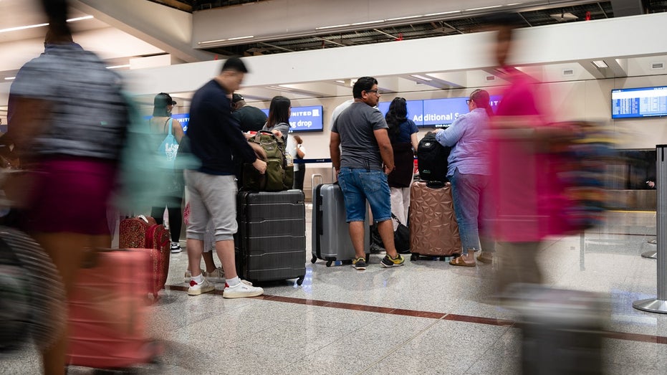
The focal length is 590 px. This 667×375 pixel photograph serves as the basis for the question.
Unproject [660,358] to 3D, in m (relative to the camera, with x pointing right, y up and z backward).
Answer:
(1.48, -0.77, -2.68)

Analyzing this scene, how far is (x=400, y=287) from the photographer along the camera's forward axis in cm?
451

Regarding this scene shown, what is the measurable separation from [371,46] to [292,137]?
10.3 feet

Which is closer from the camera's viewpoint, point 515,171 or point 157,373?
point 515,171

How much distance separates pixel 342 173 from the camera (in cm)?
534

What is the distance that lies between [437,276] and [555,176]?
126 inches

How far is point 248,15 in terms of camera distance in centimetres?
1471

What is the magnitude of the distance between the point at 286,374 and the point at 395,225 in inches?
154

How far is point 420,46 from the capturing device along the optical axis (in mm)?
10031

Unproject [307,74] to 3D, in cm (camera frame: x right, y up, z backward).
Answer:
(-48, 209, -1104)

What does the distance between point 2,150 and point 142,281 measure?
6.35 feet

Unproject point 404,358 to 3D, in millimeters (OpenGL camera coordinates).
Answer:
(329, -791, -2754)

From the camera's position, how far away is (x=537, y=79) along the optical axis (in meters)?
2.01

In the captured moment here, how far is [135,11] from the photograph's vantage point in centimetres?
1356

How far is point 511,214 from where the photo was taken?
6.22 feet

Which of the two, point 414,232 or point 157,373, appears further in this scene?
point 414,232

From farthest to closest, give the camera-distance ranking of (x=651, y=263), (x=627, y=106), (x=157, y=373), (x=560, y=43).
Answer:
(x=627, y=106), (x=560, y=43), (x=651, y=263), (x=157, y=373)

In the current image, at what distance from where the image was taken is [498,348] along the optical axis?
2.88 meters

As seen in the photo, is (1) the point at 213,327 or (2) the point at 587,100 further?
(2) the point at 587,100

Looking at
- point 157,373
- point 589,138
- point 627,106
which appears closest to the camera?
point 589,138

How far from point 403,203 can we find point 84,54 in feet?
15.7

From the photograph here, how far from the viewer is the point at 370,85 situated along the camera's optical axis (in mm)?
5320

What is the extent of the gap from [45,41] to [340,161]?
3620 mm
